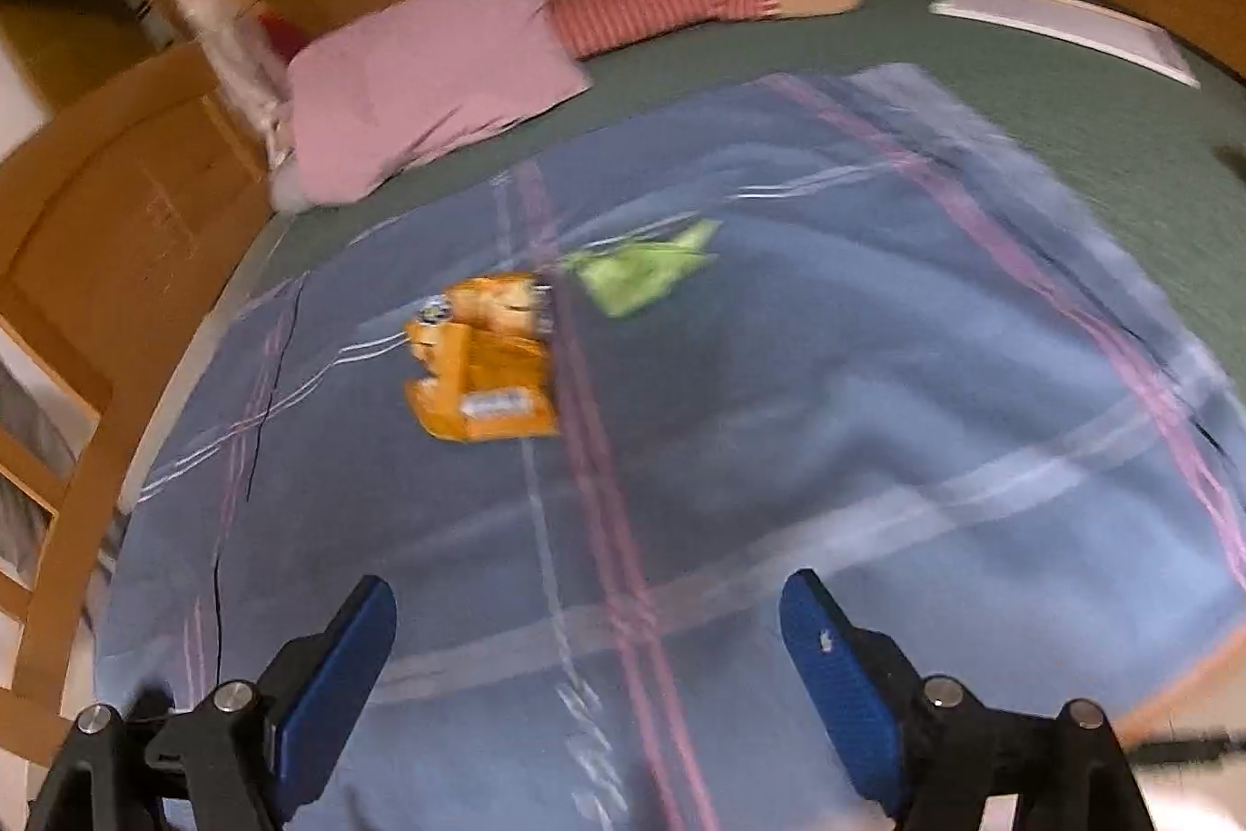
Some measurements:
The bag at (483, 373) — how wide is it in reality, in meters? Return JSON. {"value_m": 0.083}
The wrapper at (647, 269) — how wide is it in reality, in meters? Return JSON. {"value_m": 0.048}
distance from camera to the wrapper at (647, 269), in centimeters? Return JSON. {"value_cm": 36.5}
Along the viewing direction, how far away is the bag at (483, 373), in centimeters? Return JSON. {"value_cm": 33.7}
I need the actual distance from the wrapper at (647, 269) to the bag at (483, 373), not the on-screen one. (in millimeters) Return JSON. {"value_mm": 130}
